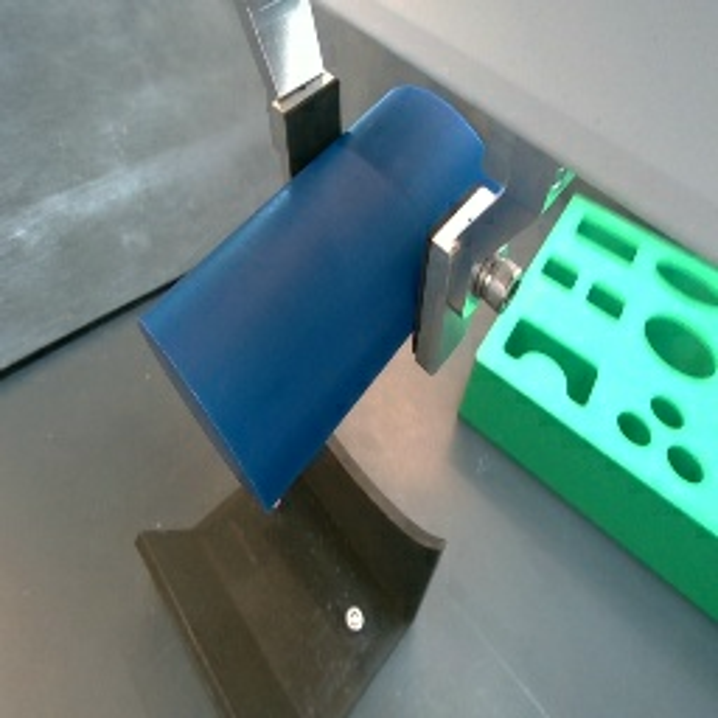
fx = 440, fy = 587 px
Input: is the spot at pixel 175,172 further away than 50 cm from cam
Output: nope
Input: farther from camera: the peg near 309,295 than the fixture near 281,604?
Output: nope
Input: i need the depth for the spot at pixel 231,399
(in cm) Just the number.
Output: 10.9
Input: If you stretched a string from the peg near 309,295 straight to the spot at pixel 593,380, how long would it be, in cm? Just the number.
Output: 27.6
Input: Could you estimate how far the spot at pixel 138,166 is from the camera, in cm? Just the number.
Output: 37.4
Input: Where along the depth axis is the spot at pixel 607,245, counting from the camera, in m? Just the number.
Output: 0.415
